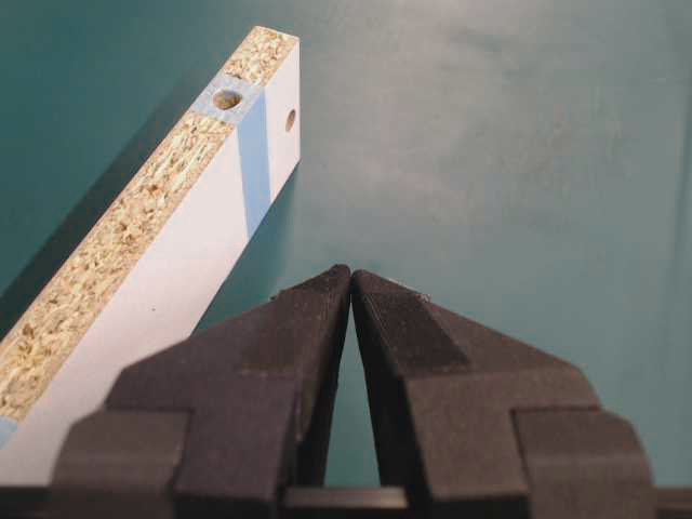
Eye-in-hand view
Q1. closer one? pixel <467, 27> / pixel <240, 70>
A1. Pixel <240, 70>

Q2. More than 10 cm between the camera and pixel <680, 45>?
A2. Yes

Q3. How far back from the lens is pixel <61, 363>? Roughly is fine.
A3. 14 cm

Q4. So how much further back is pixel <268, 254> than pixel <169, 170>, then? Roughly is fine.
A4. 5 cm

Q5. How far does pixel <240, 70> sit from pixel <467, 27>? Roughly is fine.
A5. 14 cm

